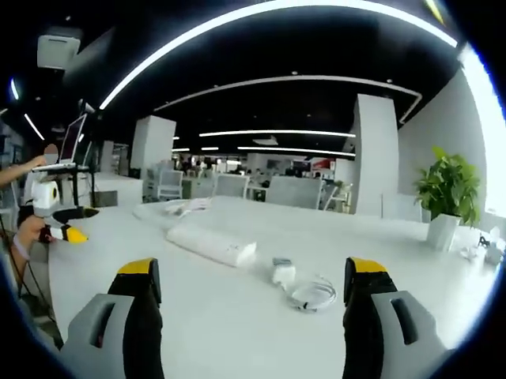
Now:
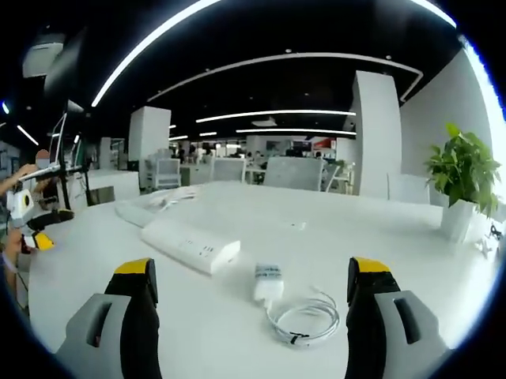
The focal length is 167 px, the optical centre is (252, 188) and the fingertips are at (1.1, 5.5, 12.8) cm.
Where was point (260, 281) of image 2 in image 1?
[278, 268]
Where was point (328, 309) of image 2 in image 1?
[327, 289]
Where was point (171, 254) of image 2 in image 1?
[198, 251]
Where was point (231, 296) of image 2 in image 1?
[253, 281]
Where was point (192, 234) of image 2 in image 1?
[216, 236]
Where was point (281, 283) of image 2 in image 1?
[294, 269]
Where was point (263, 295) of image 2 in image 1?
[280, 279]
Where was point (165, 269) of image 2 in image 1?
[193, 264]
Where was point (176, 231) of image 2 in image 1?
[201, 233]
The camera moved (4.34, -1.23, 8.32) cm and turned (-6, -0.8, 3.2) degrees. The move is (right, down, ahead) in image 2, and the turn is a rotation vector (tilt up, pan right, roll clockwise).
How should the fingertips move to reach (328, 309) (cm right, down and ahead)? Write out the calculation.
Same point in image 1: (327, 289)
Lens distortion: too large to triangulate
Depth ≈ 14.1 cm
Right of the camera ≈ 8.8 cm
Down from the camera ≈ 14.2 cm
Offset = (right, down, depth) - fingertips = (8.8, 14.2, 14.1) - (1.1, 5.5, 12.8) = (7.7, 8.7, 1.3) cm
Between the fingers? no
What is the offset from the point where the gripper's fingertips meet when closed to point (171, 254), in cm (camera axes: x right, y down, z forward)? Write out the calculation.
Same point in image 1: (198, 251)
Lens distortion: too large to triangulate
Depth ≈ 25.8 cm
Right of the camera ≈ -14.7 cm
Down from the camera ≈ 12.0 cm
Offset = (right, down, depth) - fingertips = (-14.7, 12.0, 25.8) - (1.1, 5.5, 12.8) = (-15.8, 6.5, 13.0) cm
Between the fingers? no
